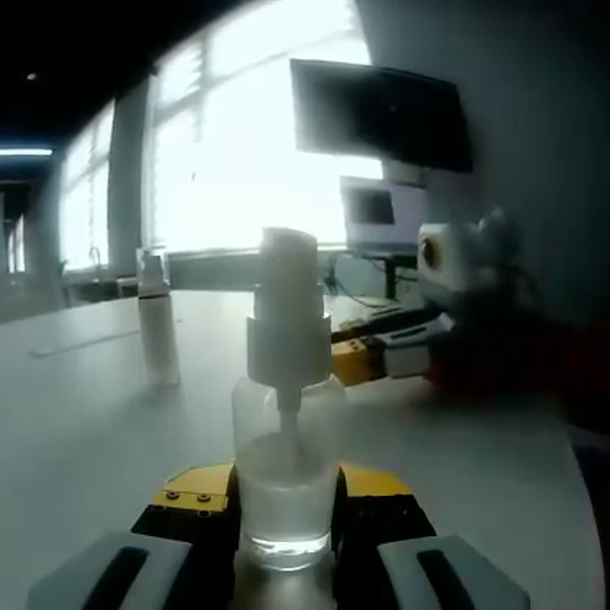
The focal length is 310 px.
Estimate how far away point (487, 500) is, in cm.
10.4
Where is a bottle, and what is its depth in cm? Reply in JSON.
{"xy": [288, 404], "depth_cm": 7.7}
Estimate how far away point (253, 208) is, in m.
1.61
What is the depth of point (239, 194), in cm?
164.7
